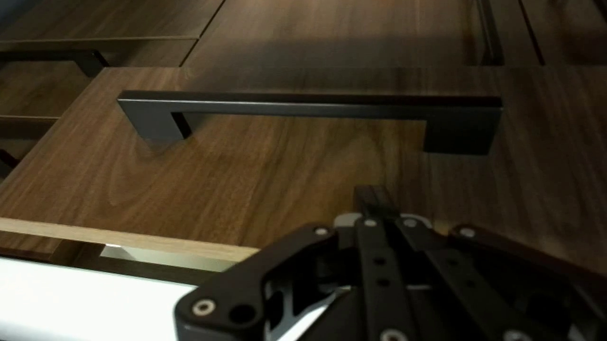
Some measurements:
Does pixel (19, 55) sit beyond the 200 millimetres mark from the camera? Yes
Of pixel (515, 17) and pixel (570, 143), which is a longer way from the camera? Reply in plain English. Between pixel (515, 17) and pixel (570, 143), the one lying at greater depth is pixel (515, 17).
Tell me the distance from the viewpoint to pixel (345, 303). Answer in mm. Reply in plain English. Looking through the camera, pixel (345, 303) is about 90 millimetres away.
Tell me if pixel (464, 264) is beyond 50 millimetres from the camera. Yes
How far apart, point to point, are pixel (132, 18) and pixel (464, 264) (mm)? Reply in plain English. A string stretched from pixel (132, 18) to pixel (464, 264) would measure 609 millimetres.
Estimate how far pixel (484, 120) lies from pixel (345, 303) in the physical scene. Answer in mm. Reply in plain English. The segment joining pixel (345, 303) and pixel (484, 120) has a length of 126 millimetres.
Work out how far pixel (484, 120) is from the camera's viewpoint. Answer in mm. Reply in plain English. The camera sees pixel (484, 120) at a depth of 171 millimetres.
